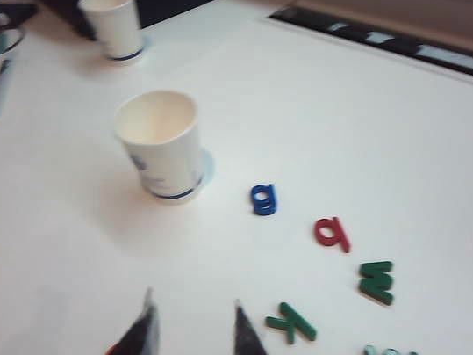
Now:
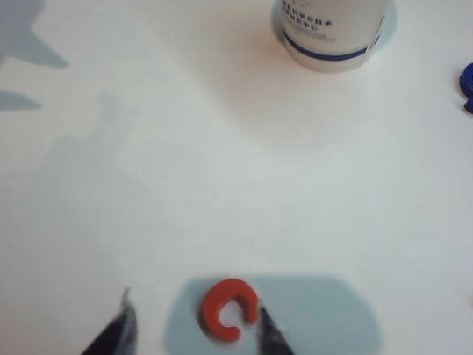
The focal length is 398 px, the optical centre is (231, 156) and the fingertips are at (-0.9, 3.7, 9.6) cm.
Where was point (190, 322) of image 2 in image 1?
out of view
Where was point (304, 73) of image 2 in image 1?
[162, 207]
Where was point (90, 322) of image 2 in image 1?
out of view
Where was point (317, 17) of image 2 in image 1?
[155, 178]
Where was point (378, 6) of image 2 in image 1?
[186, 168]
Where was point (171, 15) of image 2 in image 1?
[72, 186]
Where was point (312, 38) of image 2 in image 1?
[158, 188]
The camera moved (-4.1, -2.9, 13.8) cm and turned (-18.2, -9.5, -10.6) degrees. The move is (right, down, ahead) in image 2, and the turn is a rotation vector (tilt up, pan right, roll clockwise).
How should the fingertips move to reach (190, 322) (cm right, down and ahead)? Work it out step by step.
In image 1: out of view, so can't triangulate
Depth by eye ~ 16.6 cm
Right of the camera = (x - centre x) * depth / focal length = (190 - 231) * 16.6 / 398 = -1.7 cm
Down from the camera = (y - centre y) * depth / focal length = (322 - 156) * 16.6 / 398 = 6.9 cm
Offset = (right, down, depth) - fingertips = (-1.7, 6.9, 16.6) - (-0.9, 3.7, 9.6) = (-0.8, 3.2, 7.0) cm
Would the fingertips close on that exact spot? no
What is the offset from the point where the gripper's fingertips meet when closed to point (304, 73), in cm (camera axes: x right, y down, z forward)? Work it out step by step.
In image 1: (162, 207)
Lens distortion: small
With the camera's turn undone = (162, 207) rotated by (18.2, 9.5, 10.6) degrees = (232, 72)
Parallax in x = 232 - 304 = -72 px
Pixels from centre = 232 - 231 = 1 px
Depth = (focal length * move right - pixels from centre * move ahead) / parallax = (398 * (-4.1) - 1 * 13.8) / (-72) = (-1631.8 - 13.8) / (-72) = -1645.6 / (-72) = 22.9 cm
Right of the camera = (x - centre x) * depth / focal length = (304 - 231) * 22.9 / 398 = 4.2 cm
Down from the camera = (y - centre y) * depth / focal length = (73 - 156) * 22.9 / 398 = -4.8 cm
Offset = (right, down, depth) - fingertips = (4.2, -4.8, 22.9) - (-0.9, 3.7, 9.6) = (5.1, -8.5, 13.3) cm
Would the fingertips close on that exact spot? no
